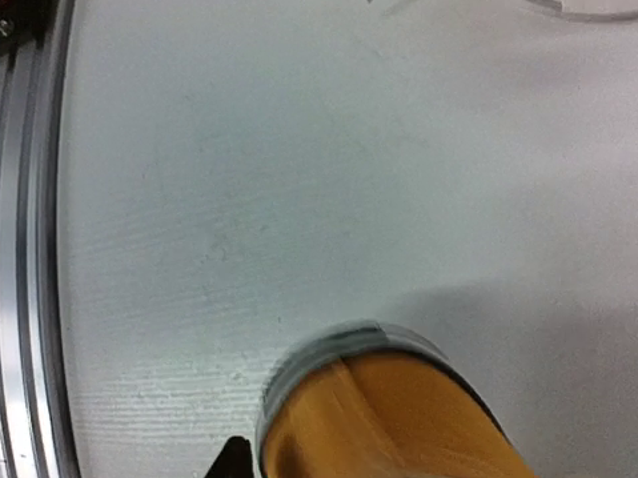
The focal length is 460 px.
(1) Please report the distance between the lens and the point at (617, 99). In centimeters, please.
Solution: The depth is 21.5 cm.
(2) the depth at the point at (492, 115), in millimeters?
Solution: Approximately 225 mm.
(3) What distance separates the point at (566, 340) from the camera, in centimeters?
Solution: About 19.7 cm.
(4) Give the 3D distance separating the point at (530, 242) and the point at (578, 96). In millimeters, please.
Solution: Around 90 mm, point to point.
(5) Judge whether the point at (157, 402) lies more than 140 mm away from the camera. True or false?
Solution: true
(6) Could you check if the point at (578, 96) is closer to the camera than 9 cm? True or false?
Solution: false
